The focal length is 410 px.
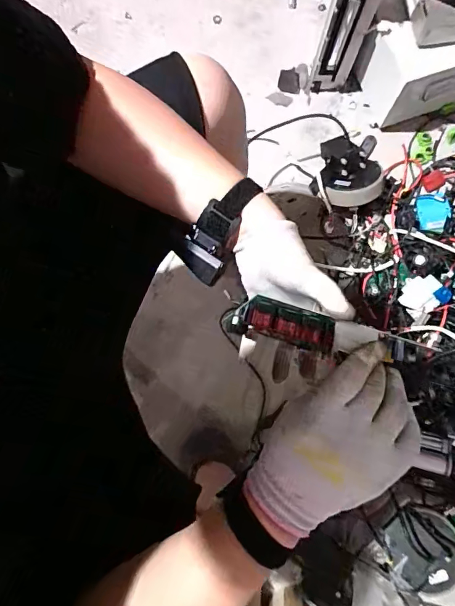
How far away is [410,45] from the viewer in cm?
77.7

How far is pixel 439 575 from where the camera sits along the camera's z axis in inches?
30.58

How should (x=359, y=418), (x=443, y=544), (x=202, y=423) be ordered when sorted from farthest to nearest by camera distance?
(x=202, y=423)
(x=443, y=544)
(x=359, y=418)

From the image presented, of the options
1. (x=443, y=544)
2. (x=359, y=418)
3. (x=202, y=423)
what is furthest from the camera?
(x=202, y=423)

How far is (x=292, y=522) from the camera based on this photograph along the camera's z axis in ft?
1.063

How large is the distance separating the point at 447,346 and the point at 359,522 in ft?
1.299

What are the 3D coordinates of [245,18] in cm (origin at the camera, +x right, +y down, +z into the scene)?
(4.7, -73.9, 100.2)

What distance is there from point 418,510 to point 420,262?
502 millimetres

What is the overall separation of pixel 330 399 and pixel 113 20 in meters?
1.194

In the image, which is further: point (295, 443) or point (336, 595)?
point (336, 595)

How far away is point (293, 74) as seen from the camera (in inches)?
38.73

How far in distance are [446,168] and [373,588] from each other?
0.892 m

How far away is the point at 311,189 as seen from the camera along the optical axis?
0.866m

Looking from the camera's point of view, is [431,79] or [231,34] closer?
[431,79]

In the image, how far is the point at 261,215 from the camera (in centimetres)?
37.4

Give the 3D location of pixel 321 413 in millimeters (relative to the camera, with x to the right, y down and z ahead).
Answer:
(68, 79, 295)

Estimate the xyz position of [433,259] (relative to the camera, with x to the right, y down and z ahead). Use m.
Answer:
(0.425, -0.090, 0.807)

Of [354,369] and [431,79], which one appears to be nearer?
[354,369]

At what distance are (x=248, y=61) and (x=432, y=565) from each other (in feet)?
3.883

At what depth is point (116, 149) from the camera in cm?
39.9

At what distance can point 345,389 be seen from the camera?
0.968ft

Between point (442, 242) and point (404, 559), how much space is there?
62.1cm

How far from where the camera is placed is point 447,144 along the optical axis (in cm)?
91.6
